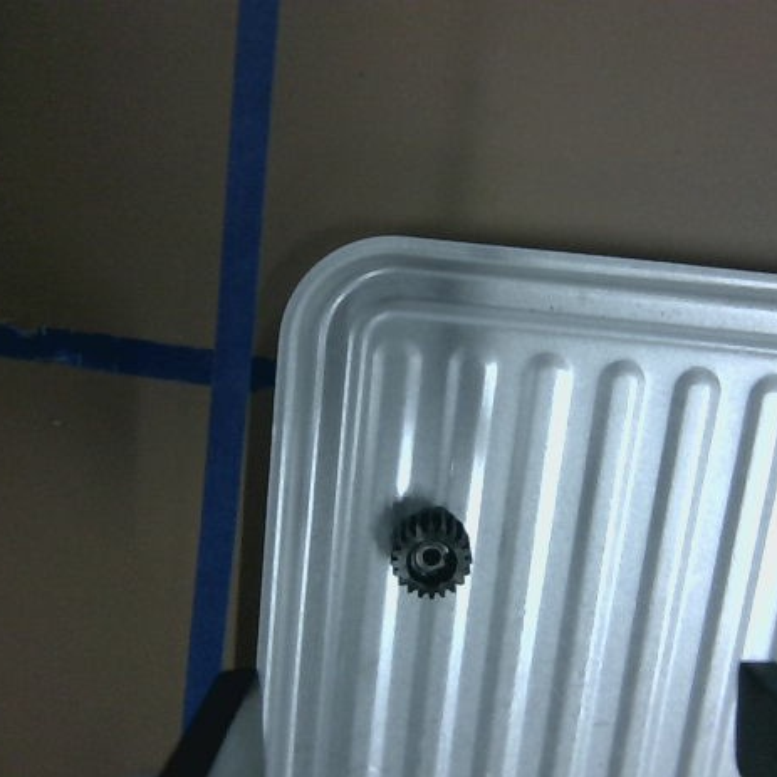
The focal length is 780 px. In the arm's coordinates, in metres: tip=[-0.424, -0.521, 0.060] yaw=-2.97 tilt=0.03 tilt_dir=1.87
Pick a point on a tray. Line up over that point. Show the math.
Tray: pixel (568, 276)
Where the gripper would land: (478, 578)
Error right in the picture ≈ 0.025 m
Error up in the picture ≈ 0.083 m
Picture right, in the arm's axes = (cos(yaw), sin(yaw)) = (cos(-2.97), sin(-2.97)) = (-0.985, -0.171)
Picture up, in the arm's axes = (-sin(yaw), cos(yaw)) = (0.171, -0.985)
Move = error right × picture right + error up × picture up = 0.025 × (-0.985, -0.171) + 0.083 × (0.171, -0.985) = (-0.010, -0.086) m
Target = tip + move = (-0.424, -0.521) + (-0.010, -0.086) = (-0.434, -0.607) m
Distance to move = √((-0.010)² + (-0.086)²) = 0.087 m
Lined up before the move (within 0.02 m)? 0.087 ≥ 0.02, so no
